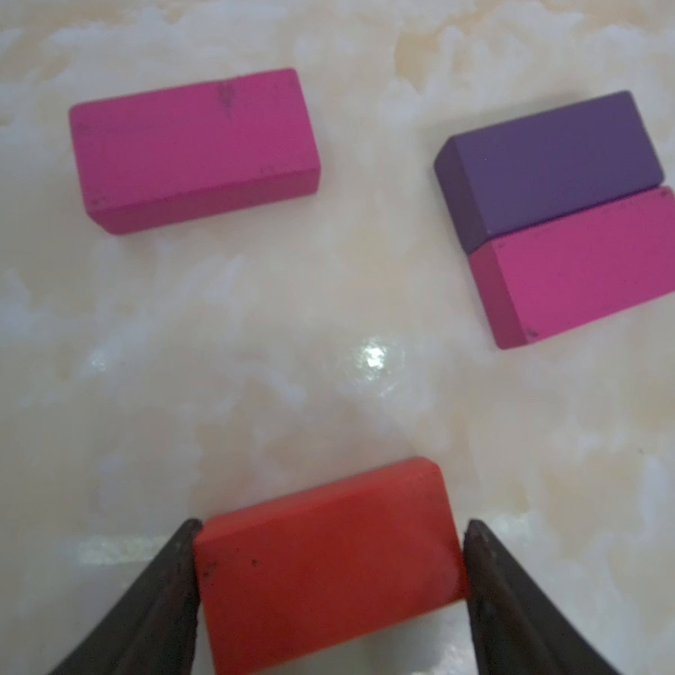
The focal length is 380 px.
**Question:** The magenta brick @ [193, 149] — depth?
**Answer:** Estimated at 3.8 inches.

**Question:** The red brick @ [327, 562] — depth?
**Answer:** Estimated at 3.4 inches.

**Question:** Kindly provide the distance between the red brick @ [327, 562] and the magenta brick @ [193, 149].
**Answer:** My estimate is 3.9 inches.

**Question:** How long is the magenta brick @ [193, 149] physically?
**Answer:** Probably 2.3 inches.

